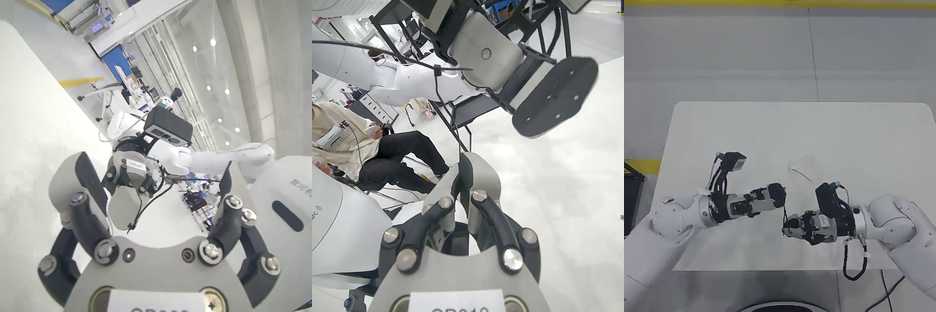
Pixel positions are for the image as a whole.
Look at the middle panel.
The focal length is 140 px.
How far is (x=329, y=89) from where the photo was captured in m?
3.208

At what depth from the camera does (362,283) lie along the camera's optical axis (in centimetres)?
34.0

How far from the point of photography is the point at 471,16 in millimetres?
102

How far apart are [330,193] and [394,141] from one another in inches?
22.82

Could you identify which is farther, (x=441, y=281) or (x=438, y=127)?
(x=438, y=127)

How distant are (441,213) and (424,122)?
1797 millimetres

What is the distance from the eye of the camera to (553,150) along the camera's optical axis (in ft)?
0.961

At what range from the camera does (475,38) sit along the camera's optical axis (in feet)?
0.362

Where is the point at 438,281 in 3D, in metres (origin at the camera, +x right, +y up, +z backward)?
(-0.011, -0.046, -0.051)

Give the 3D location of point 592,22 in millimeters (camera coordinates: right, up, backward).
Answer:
(1490, 1587, -1519)

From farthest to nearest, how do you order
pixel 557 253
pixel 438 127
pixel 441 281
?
pixel 438 127 → pixel 557 253 → pixel 441 281

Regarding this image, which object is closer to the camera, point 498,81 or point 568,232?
point 498,81

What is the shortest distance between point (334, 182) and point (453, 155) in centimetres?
87.7

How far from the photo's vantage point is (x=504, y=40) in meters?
0.110

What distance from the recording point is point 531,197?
0.847ft

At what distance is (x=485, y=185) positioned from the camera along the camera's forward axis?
0.276ft

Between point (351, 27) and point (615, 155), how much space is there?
16.578ft
